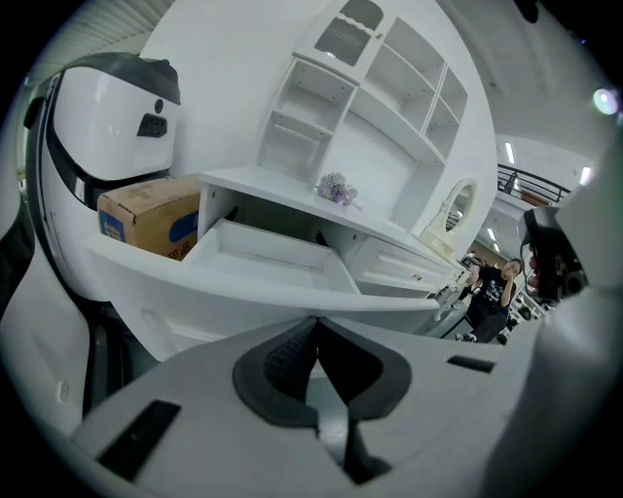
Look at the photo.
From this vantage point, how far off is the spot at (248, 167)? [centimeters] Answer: 49.3 centimeters
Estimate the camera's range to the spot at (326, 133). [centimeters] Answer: 51.2 centimeters
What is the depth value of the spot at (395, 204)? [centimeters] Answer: 100.4 centimeters
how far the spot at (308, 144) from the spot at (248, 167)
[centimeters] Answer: 39.7 centimeters
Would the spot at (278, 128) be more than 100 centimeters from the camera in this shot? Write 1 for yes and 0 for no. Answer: 0
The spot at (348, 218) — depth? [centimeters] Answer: 32.7 centimeters
